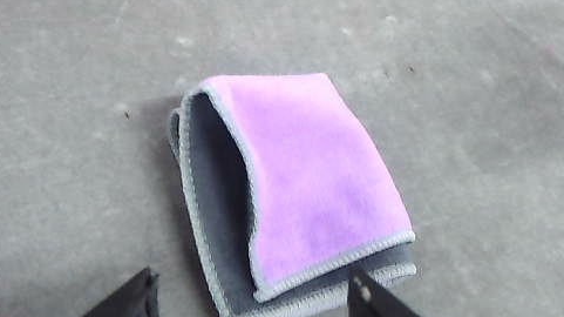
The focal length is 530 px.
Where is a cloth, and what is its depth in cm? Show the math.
Location: (294, 199)
Edges: (238, 77), (329, 307)
Apparent size = √((329 - 238)² + (307 - 77)²) = 247 px
Physical size ≈ 12.4 cm
Distance = focal length · physical size / apparent size = 530 · 12.4 / 247 = 26.6 cm
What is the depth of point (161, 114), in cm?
31.1
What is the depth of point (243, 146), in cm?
25.6
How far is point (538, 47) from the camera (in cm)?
47.7
